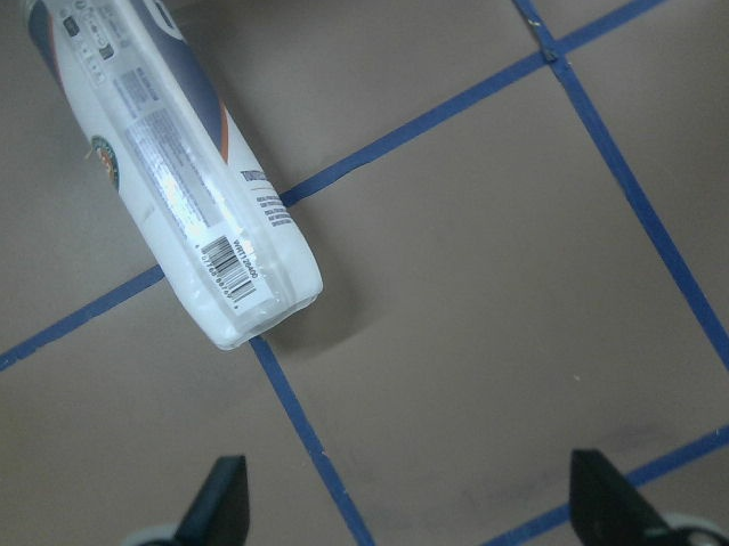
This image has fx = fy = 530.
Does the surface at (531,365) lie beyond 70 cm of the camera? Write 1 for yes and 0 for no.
0

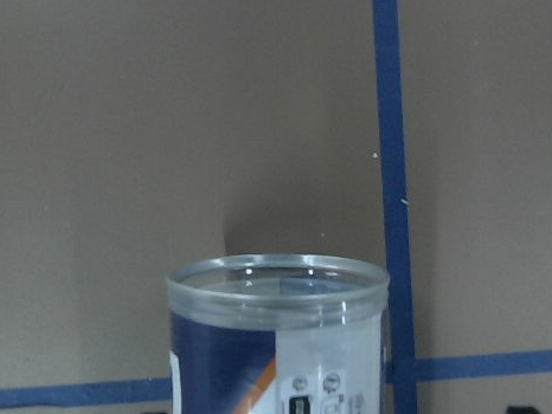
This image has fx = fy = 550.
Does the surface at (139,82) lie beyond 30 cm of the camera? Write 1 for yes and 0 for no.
0

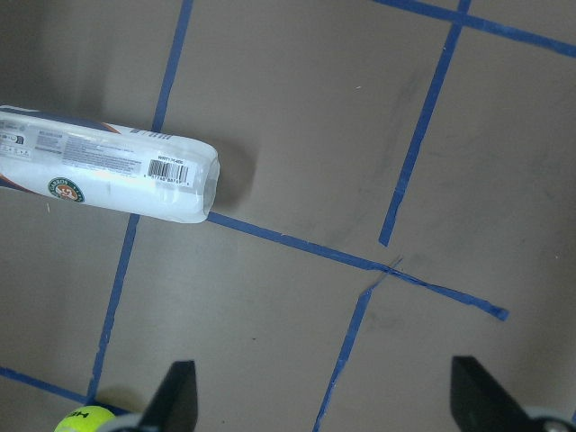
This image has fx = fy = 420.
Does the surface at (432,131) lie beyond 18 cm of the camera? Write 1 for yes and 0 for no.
1

